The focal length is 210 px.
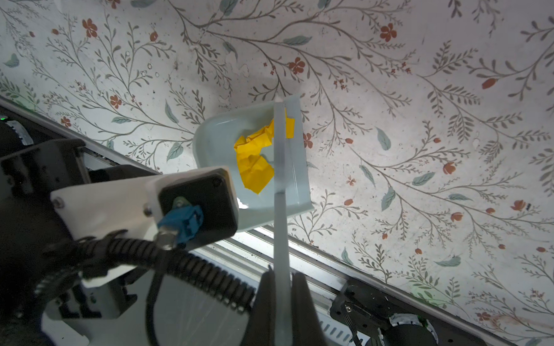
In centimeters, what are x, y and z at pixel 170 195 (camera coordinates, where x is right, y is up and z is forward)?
(-5.0, -1.0, 10.3)

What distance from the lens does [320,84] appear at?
216 millimetres

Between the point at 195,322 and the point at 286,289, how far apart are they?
15.61 inches

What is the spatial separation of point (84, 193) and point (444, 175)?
0.983ft

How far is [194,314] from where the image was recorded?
1.258 ft

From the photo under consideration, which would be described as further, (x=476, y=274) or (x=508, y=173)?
(x=476, y=274)

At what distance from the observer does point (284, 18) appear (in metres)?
0.203

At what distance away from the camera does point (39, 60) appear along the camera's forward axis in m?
0.278

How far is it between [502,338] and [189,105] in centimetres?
48.8

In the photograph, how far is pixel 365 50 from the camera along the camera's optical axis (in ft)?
0.646

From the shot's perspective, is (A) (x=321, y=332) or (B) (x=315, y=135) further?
(B) (x=315, y=135)

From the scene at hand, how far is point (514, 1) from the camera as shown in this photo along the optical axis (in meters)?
0.162

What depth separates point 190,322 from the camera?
39.3 centimetres

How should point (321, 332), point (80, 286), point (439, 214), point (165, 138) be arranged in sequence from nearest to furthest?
1. point (321, 332)
2. point (80, 286)
3. point (439, 214)
4. point (165, 138)

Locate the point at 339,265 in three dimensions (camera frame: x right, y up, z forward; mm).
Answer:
(85, -116, 285)

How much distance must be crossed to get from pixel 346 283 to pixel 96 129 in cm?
39.7

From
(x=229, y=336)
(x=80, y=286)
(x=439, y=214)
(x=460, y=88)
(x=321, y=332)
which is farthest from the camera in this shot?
(x=229, y=336)

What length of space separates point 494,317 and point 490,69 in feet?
0.929

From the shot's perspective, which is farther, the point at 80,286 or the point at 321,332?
the point at 80,286

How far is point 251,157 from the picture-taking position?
0.224 metres

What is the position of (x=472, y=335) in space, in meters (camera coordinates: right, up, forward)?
(0.259, -0.200, 0.275)

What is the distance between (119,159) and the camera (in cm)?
30.4

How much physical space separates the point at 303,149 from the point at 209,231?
6.07 inches
